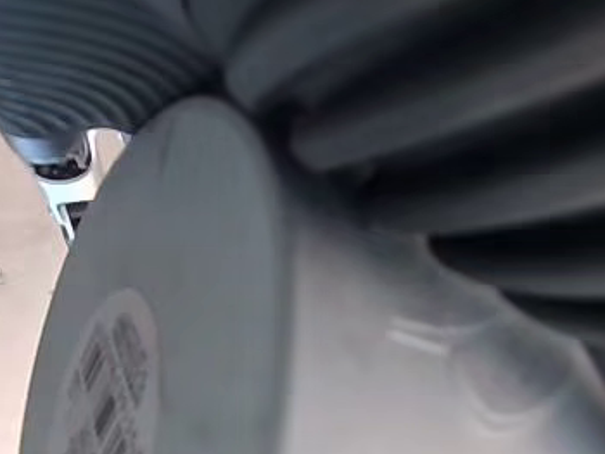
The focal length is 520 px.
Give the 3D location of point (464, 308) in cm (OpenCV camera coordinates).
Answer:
(2.0, 1.1, 7.0)

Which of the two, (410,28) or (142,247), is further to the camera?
(142,247)

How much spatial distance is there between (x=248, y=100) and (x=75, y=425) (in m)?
0.06

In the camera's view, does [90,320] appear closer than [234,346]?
No

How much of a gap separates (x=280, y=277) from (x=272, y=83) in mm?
24

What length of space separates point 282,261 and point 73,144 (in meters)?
0.05

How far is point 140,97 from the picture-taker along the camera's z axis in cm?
8.2

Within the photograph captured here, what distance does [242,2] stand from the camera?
0.211 ft

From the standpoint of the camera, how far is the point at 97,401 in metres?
0.08

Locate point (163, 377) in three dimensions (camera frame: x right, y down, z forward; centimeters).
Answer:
(-1.8, 2.0, 6.7)

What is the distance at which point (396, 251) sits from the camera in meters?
0.07

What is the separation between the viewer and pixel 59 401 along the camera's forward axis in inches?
3.34

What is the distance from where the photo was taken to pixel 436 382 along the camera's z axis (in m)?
0.07

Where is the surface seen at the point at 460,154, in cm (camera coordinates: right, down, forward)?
(1.8, -0.8, 6.3)

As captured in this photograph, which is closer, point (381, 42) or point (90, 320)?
point (381, 42)

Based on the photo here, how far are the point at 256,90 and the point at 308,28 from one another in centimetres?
1.1

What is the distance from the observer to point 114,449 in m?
0.07

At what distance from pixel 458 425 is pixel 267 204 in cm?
3.6

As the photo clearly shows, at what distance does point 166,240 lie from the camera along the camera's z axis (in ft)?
0.25

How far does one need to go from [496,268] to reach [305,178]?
2.5 centimetres

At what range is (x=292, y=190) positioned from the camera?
0.06 metres
